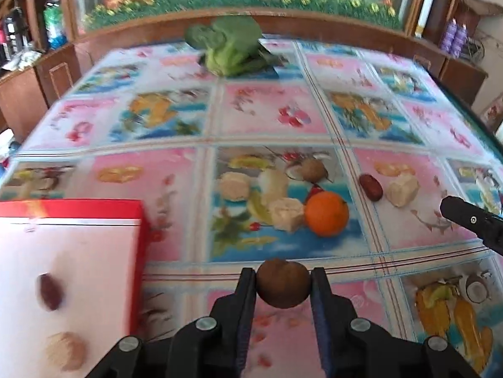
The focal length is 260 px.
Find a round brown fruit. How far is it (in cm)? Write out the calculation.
Location: (283, 283)
Endpoints: (282, 309), (284, 259)
Size in pixels = sqrt((284 - 282)^2 + (309 - 259)^2) = 50 px
Actual size ≈ 2.3 cm
Depth = focal length * actual size / size in pixels = 260 * 2.3 / 50 = 12.0 cm
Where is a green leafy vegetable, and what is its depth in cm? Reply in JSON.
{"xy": [229, 45], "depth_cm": 31.8}
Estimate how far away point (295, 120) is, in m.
0.293
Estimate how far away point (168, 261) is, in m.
0.173
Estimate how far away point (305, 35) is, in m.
1.028
